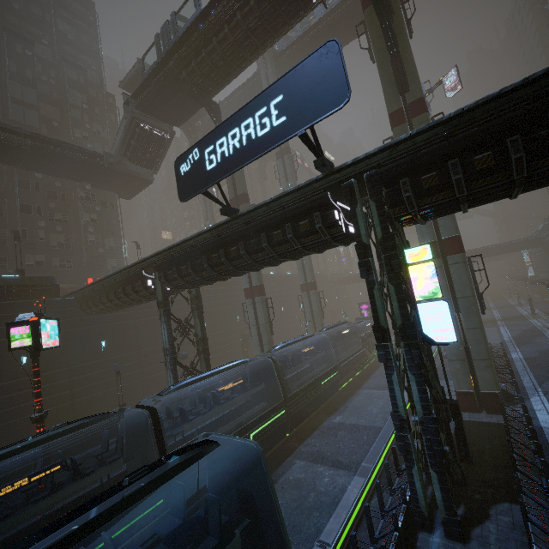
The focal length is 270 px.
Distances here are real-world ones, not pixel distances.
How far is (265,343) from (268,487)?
1874 centimetres

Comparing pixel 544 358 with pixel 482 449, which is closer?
pixel 482 449

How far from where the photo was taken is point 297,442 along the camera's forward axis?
717 inches

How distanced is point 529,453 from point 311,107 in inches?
610

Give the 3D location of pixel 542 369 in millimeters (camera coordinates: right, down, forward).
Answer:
(19821, 7009, 20297)

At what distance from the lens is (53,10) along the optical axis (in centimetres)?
3978

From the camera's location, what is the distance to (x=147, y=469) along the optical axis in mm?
5340

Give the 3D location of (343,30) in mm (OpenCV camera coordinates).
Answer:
(8891, -31423, 35344)

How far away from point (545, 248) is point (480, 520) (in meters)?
55.5

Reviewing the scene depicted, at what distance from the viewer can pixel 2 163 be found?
88.0 ft

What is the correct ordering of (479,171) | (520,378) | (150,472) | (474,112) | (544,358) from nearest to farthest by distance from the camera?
(150,472) → (474,112) → (479,171) → (520,378) → (544,358)

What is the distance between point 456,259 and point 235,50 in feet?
72.7

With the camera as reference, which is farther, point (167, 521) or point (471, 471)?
point (471, 471)

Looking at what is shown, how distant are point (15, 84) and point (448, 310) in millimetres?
50159

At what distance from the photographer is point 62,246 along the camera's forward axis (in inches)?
1366

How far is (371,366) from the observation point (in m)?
32.9

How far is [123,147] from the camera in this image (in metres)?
29.6

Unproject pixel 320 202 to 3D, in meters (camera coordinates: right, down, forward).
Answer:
(1.72, -2.69, 10.30)

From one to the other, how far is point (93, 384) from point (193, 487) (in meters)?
18.2

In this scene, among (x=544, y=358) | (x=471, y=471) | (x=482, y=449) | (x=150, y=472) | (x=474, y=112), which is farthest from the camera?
(x=544, y=358)

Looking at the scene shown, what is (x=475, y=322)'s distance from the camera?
1572 centimetres

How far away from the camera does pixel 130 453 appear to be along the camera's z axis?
11891 mm

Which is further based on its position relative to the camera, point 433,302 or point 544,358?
point 544,358
